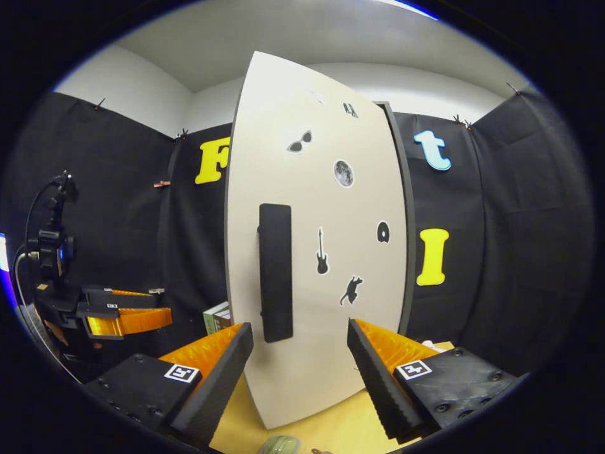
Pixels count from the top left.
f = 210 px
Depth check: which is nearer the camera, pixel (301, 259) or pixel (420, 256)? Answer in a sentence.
Pretty sure it's pixel (301, 259).
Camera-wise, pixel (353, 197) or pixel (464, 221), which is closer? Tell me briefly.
Pixel (353, 197), I think.
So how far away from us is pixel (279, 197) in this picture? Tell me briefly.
Close to 20.8 cm.
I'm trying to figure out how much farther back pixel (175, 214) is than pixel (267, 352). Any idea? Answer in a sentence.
That's about 71.2 cm.
